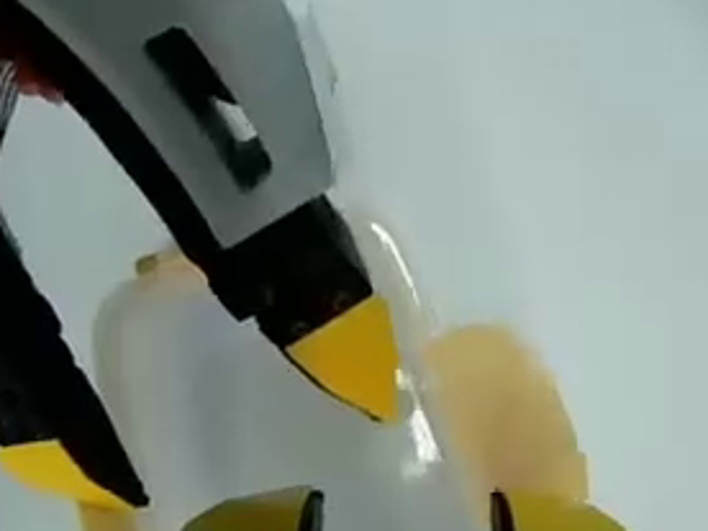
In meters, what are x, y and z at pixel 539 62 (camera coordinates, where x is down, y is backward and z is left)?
(-0.110, -0.269, -0.100)

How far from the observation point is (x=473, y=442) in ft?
0.66

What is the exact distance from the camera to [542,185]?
239mm

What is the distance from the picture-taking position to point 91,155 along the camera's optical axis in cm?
29.8

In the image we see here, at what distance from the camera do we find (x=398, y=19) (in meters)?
0.30

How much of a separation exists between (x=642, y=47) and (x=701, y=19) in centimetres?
6.2

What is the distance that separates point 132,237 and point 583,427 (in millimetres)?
231

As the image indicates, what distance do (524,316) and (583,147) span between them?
9.3 cm

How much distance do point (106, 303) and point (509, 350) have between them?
19.2 cm

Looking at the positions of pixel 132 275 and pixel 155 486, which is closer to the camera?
pixel 155 486

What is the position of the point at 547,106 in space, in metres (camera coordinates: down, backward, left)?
(-0.081, -0.257, -0.098)

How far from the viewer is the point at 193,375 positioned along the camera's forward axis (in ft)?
0.76

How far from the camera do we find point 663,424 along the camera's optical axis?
0.616ft

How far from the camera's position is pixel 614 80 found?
0.26m

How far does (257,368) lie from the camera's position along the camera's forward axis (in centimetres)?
22.8

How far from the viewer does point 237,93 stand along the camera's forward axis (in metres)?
0.07

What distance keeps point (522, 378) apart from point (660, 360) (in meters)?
0.06

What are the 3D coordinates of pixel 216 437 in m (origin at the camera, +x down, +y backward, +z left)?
(0.073, -0.218, 0.059)

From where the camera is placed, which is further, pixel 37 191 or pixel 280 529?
pixel 37 191

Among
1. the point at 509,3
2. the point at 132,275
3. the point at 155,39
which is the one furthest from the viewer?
the point at 509,3

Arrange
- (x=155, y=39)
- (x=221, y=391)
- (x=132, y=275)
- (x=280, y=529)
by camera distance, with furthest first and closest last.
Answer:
(x=132, y=275) → (x=221, y=391) → (x=280, y=529) → (x=155, y=39)

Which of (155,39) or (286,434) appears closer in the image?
(155,39)

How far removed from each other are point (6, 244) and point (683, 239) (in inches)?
9.94
